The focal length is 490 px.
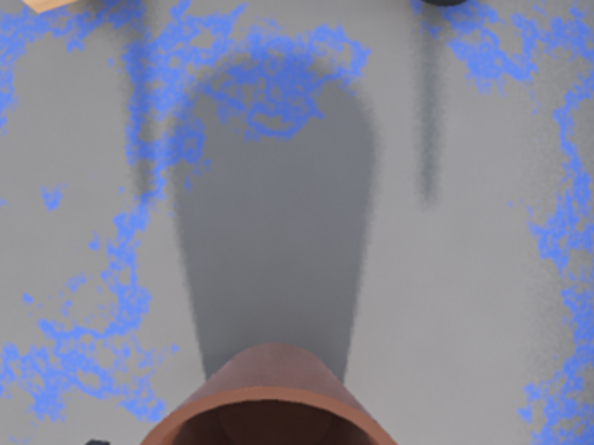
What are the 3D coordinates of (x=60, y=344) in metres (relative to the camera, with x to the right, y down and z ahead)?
(-0.098, 0.049, 0.183)

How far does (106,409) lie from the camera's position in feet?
0.600

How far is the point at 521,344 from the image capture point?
18.7cm

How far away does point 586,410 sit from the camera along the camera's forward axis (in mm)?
188

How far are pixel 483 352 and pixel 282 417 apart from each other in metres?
0.086

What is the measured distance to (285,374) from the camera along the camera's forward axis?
0.117m

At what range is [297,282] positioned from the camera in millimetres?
185

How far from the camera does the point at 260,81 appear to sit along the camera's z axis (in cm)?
18.5

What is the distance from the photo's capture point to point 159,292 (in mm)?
184

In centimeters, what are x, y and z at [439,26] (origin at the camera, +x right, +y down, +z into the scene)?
(5.8, -8.2, 18.7)

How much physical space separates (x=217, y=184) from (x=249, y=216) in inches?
0.67

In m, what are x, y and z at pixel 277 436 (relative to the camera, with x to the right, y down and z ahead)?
(-0.007, 0.084, 0.181)

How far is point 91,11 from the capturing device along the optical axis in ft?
0.601

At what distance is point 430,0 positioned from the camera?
18.3 centimetres
